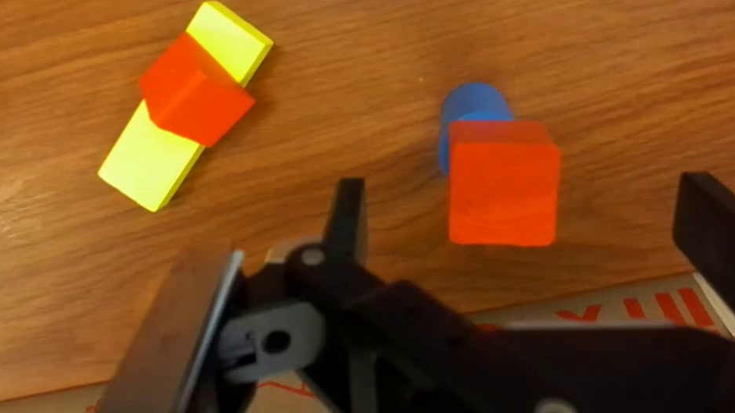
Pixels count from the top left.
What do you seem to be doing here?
Picking up or stacking blocks
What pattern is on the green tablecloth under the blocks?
There's no green tablecloth; the blocks are over a bare brown wood-grain surface.
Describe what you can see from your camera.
I see a wooden surface from above, with a red block resting on a long yellow block at the upper left and another red block beside or partly over a blue rounded piece to the right. My dark gripper is in the foreground. Along the bottom is part of a pale board or box with red markings.
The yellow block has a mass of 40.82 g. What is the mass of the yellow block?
The yellow block's mass is 40.82 g.
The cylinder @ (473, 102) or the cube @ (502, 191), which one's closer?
The cube.
